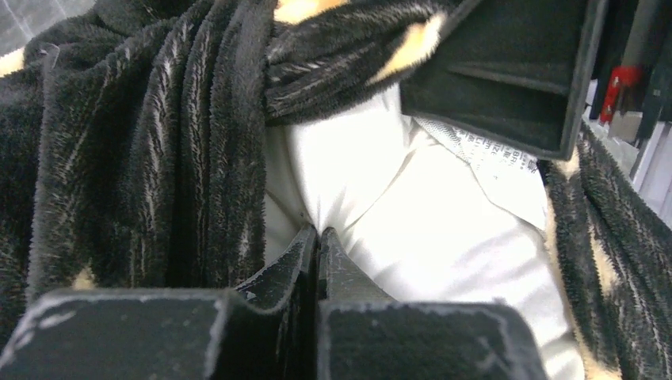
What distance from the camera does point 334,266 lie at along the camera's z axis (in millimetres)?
97

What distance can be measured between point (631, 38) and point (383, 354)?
0.421ft

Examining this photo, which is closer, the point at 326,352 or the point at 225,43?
the point at 326,352

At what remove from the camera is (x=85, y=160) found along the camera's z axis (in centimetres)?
11.6

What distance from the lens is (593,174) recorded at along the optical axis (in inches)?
5.54

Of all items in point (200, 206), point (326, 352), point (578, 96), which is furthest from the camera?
point (200, 206)

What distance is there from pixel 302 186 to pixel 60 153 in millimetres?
83

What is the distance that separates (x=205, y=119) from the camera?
13.0cm

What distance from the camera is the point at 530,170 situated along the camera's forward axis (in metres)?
0.143

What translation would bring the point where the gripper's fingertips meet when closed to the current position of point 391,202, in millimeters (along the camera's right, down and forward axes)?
(31, -13, 2)

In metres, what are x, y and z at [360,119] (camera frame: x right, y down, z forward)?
(0.011, -0.031, 0.146)

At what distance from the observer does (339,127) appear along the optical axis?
14.3 centimetres

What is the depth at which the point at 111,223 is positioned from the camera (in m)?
0.118

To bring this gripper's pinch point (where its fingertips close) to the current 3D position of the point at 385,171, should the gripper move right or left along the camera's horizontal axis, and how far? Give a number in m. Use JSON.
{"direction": "right", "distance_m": 0.028}

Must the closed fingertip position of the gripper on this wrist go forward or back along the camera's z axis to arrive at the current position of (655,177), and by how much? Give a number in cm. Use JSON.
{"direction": "forward", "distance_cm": 25.8}

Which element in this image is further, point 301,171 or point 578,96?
point 301,171

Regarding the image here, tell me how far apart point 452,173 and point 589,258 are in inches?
2.45

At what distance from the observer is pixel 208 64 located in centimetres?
13.4

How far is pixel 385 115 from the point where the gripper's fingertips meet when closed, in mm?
58

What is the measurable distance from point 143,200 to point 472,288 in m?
0.130

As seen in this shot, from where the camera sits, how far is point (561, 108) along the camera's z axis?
10.9 centimetres

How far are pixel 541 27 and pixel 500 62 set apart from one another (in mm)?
16

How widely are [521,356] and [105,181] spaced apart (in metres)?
0.133

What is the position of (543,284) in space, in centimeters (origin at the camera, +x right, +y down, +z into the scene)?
(8.6, 3.8, 14.0)

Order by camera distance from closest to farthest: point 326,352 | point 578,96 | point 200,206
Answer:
point 326,352
point 578,96
point 200,206

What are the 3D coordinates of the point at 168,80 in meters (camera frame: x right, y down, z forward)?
(-0.064, -0.043, 0.131)
